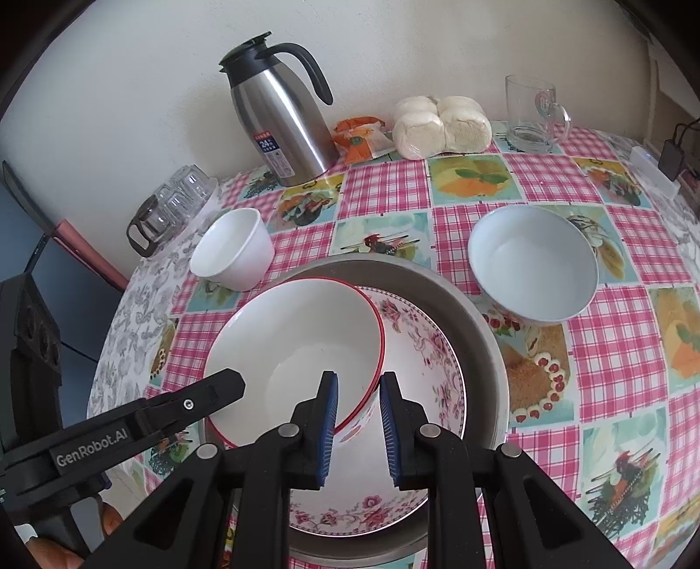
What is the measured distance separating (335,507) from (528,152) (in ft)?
1.622

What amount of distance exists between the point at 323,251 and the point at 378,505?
27.1 cm

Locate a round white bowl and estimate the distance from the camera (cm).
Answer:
(533,267), 19.6 cm

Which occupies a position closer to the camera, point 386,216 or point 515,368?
point 515,368

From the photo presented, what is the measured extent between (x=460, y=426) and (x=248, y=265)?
27.6 centimetres

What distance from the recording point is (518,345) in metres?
0.197

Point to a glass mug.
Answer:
[533, 114]

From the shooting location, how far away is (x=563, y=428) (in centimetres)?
14.9

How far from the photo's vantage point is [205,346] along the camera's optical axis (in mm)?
314

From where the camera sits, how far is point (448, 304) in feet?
0.571

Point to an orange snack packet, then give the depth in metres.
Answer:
[359, 140], 0.363 metres

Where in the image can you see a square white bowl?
(231, 249)

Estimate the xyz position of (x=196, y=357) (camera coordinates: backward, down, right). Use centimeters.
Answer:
(-31.1, 6.6, -21.2)

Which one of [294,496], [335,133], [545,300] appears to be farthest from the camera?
[335,133]

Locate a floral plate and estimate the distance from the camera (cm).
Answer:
(419, 350), 18.4 cm

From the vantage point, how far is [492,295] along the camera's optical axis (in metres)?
0.169

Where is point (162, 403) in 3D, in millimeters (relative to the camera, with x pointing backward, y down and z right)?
(-90, 41, -84)

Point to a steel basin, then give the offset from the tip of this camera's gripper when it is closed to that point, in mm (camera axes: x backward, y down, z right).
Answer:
(481, 332), offset (-27, -22, 78)

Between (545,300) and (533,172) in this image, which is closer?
(545,300)

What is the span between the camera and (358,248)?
30.4 centimetres

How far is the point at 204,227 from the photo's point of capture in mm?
482

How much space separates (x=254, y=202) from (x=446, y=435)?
492 mm

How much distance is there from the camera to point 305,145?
37.1 centimetres
